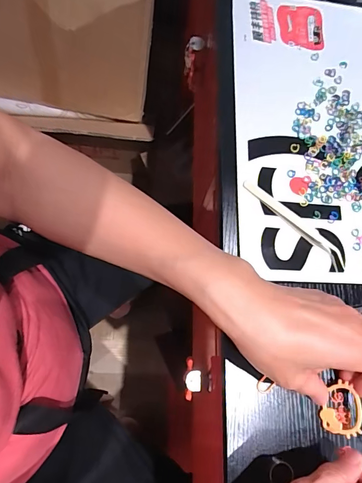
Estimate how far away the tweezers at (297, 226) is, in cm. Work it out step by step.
Opposite edges: (246, 181), (343, 269)
Actual size across the line of sight ≈ 12.5 cm
Size in the image = √((343 - 246)² + (269 - 181)²) = 131 px
Focal length ≈ 350 px
Distance = focal length × actual size / size in the image = 350 × 12.5 / 131 = 33.4 cm
